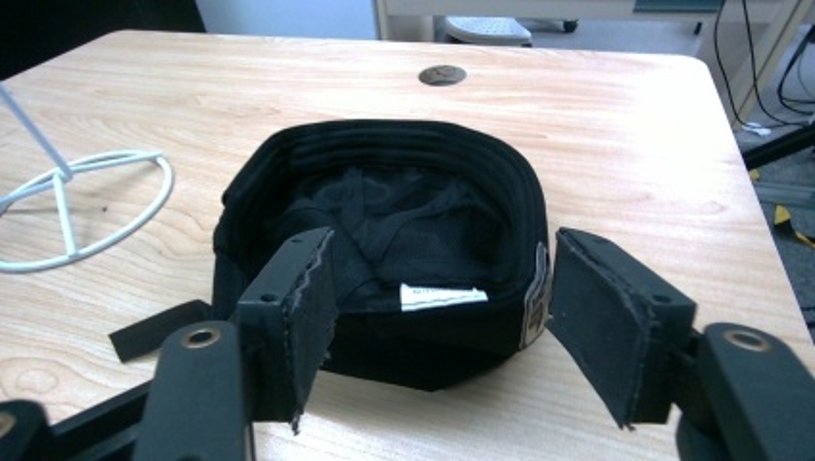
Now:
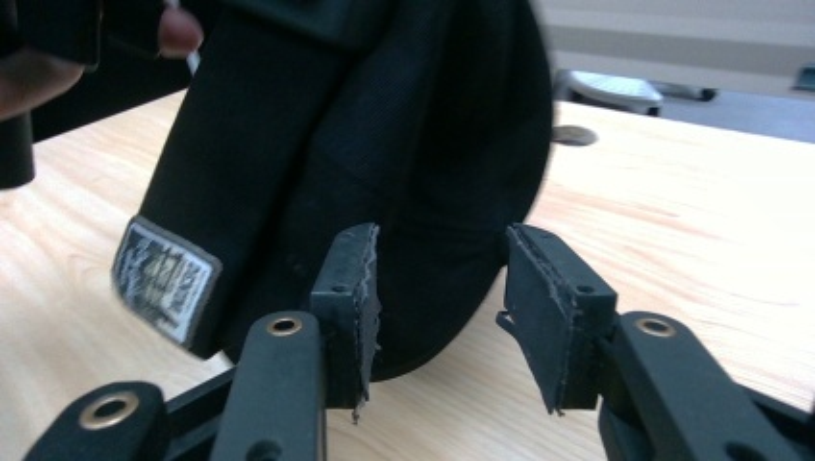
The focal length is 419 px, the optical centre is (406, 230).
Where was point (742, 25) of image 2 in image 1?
out of view
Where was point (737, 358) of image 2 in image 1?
hidden
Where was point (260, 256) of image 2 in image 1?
moved
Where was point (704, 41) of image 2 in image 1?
out of view
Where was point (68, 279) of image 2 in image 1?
out of view
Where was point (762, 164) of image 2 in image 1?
[612, 77]
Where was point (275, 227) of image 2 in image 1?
moved
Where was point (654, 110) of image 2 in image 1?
[527, 47]
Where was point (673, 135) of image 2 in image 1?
[536, 61]
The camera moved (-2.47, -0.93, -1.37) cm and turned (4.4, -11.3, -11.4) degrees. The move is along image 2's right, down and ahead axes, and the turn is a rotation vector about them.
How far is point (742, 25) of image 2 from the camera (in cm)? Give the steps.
In image 1: out of view, so can't triangulate
Estimated depth ≈ 106.9 cm
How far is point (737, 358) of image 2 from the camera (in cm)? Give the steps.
In image 1: hidden, so can't triangulate
Estimated depth ≈ 22.7 cm
